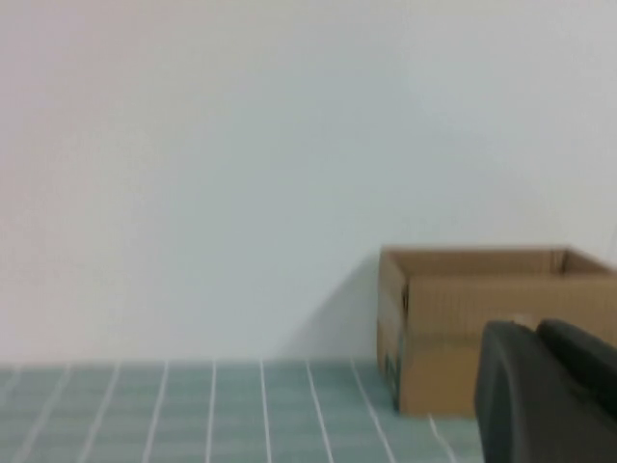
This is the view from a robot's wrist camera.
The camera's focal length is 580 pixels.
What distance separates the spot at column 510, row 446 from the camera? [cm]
Maybe 6.6 cm.
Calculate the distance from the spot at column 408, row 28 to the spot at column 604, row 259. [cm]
Around 31.3 cm, point to point.
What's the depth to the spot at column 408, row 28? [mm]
Somewhere near 530 mm.
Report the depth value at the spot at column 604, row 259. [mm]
The spot at column 604, row 259 sits about 610 mm away.
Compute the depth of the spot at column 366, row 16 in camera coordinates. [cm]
Close to 52.5 cm.
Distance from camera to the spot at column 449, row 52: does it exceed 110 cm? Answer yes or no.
no
